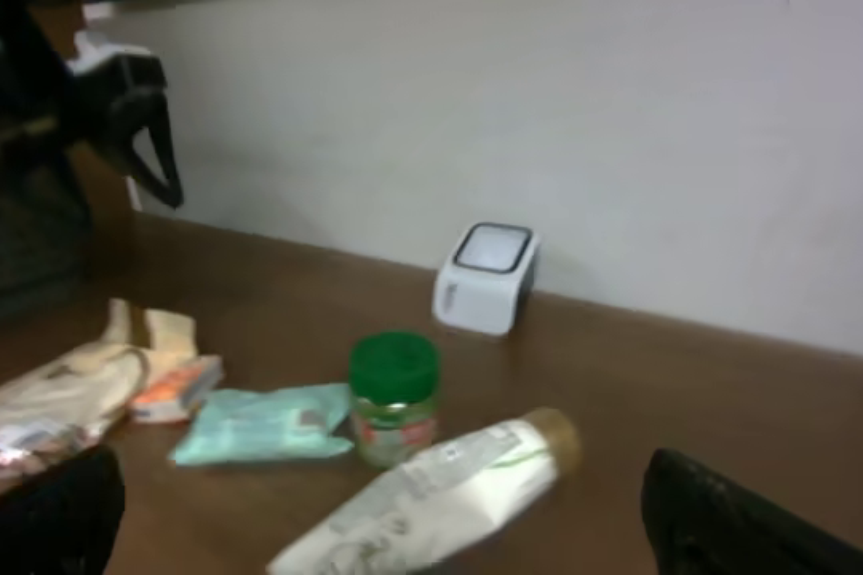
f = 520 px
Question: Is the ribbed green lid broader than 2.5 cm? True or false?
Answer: True

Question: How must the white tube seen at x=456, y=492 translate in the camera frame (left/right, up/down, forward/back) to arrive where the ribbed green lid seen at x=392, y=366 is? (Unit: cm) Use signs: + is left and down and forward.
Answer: 3.8, -7.0, 4.5

